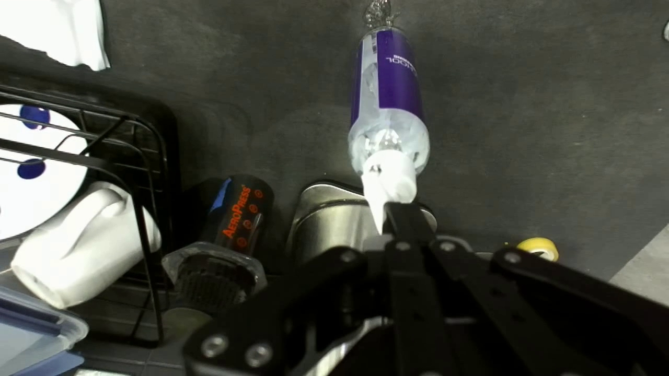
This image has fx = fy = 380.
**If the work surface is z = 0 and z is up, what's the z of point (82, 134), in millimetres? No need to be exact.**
approximately 58 mm

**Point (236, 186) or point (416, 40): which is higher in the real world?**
point (236, 186)

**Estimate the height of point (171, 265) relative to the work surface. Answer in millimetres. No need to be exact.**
approximately 123 mm

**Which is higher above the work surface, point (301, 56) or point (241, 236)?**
point (241, 236)

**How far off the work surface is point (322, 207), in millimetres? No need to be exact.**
approximately 19 mm

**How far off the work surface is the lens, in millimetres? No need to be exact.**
approximately 322 mm

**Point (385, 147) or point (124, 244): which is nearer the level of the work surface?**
point (124, 244)

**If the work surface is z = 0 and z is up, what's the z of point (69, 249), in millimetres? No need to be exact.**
approximately 142 mm

